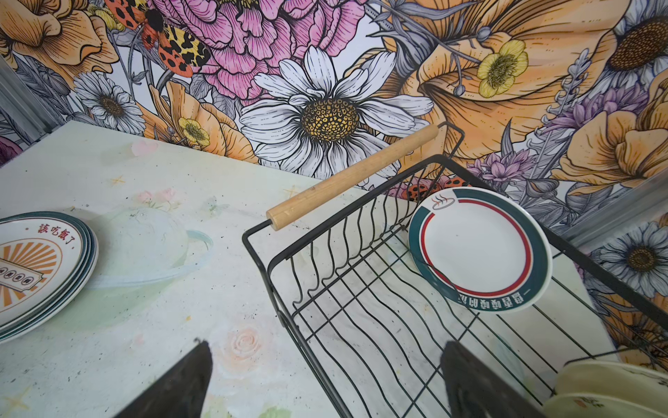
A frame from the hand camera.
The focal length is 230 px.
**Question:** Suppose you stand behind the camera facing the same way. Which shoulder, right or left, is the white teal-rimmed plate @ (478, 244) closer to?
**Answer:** right

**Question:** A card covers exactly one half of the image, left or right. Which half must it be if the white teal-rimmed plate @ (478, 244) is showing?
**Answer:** left

